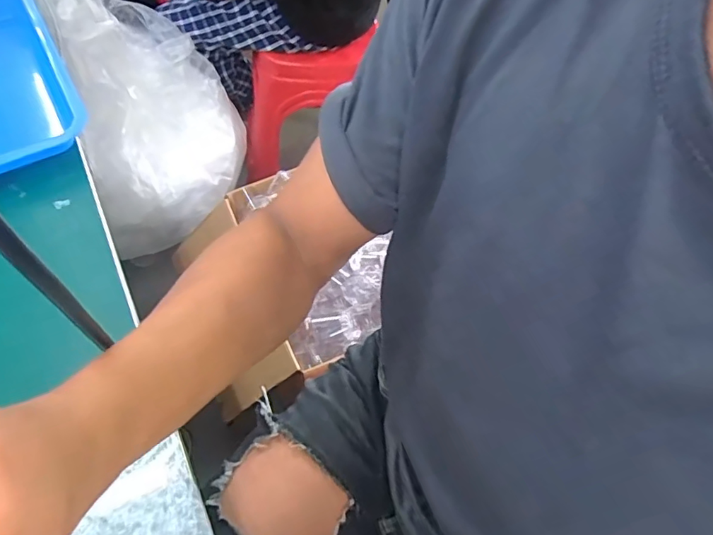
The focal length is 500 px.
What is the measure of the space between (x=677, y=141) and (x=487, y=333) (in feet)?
0.446

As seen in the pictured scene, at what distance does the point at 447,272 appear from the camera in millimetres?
296

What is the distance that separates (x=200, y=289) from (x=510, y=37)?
19.7 cm

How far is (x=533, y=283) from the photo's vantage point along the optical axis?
252 mm

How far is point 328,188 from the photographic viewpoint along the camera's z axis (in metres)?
0.323

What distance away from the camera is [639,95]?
0.194 m

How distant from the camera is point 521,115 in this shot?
0.751 feet

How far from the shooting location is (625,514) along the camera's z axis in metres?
0.260

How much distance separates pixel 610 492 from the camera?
0.865ft

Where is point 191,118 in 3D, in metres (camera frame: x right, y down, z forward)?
(-0.343, -0.311, 0.983)

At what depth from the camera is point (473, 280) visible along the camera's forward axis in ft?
0.925

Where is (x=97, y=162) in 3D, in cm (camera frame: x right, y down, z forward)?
(-47.3, -19.1, 84.9)

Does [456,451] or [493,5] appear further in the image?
[456,451]

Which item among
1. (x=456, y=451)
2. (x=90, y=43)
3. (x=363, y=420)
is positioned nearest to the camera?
(x=456, y=451)

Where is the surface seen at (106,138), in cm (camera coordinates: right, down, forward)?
(-45.9, -23.6, 85.0)

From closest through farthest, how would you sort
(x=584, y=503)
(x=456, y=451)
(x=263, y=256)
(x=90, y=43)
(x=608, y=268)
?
1. (x=608, y=268)
2. (x=584, y=503)
3. (x=263, y=256)
4. (x=456, y=451)
5. (x=90, y=43)

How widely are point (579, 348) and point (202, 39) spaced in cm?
102.6

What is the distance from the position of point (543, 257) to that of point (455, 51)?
4.07 inches

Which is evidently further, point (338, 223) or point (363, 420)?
point (363, 420)

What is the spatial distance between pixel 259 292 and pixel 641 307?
0.631 ft

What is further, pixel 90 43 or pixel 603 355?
pixel 90 43

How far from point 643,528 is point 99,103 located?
36.23 inches

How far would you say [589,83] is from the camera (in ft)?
0.681
